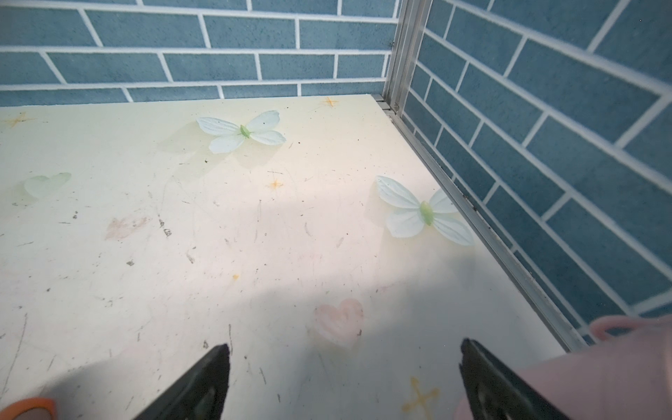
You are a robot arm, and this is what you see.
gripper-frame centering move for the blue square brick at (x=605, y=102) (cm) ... right 22.5, up 8.0
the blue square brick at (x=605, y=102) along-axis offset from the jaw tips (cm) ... 16.0
